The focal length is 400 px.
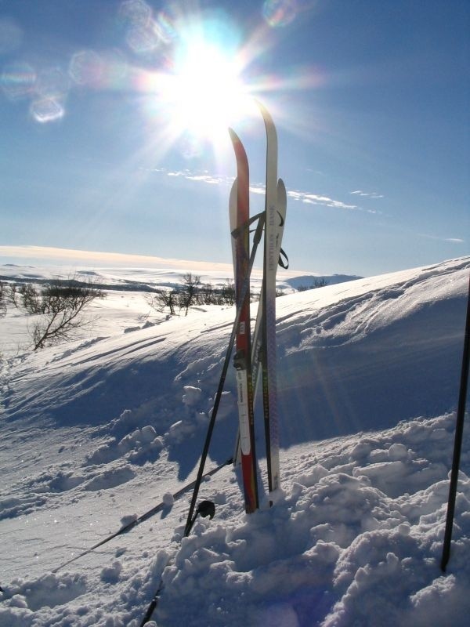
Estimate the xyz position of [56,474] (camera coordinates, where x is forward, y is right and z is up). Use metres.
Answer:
(3.67, -1.64, -1.48)

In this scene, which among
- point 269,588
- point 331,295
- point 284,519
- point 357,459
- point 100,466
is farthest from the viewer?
point 331,295

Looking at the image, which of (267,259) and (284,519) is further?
(267,259)

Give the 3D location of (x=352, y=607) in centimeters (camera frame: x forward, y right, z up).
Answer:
(155, 46, -113)

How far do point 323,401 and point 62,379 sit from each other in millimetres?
4142

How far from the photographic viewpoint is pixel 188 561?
6.47ft

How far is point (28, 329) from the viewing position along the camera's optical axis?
1998 cm

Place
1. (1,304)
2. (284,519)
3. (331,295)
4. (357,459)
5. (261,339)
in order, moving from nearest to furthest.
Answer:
(284,519) → (357,459) → (261,339) → (331,295) → (1,304)

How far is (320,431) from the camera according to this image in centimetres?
306

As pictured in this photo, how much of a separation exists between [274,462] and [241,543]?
23.6 inches

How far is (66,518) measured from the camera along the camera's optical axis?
302cm

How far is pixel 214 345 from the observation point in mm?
5078

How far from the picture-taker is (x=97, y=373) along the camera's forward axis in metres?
5.59

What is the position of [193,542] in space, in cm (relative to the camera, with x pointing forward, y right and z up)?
(209, -21, -120)

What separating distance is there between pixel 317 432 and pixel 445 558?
4.93 ft

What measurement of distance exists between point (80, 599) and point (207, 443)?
1022mm

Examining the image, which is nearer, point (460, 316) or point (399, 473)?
point (399, 473)

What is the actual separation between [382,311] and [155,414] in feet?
8.62

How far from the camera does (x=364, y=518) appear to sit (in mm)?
1951

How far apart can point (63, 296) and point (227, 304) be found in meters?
20.6

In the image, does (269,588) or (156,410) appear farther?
(156,410)

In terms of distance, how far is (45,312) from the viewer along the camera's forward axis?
86.0 feet

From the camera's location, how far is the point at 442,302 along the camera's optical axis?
384cm
